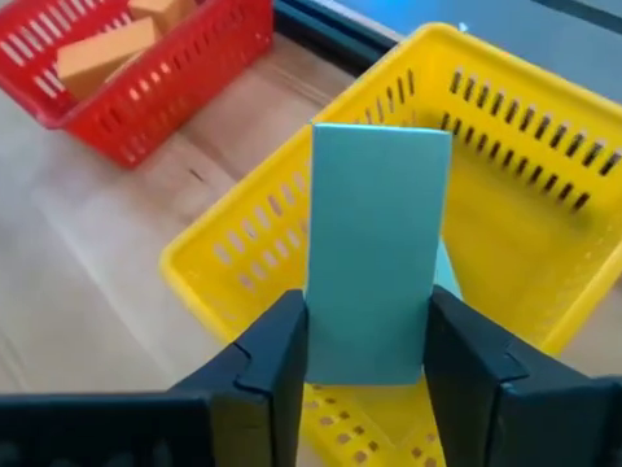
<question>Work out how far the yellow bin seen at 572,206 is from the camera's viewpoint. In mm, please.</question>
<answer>183 millimetres.</answer>
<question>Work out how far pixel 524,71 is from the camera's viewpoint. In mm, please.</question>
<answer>163 millimetres.</answer>
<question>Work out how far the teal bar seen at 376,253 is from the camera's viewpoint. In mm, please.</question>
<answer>90 millimetres.</answer>
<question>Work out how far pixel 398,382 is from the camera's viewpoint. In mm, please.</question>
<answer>96 millimetres.</answer>
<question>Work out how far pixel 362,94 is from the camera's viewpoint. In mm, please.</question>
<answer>174 millimetres.</answer>
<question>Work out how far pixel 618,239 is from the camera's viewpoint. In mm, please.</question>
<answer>131 millimetres.</answer>
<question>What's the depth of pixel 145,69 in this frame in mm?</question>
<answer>The depth is 221 millimetres.</answer>
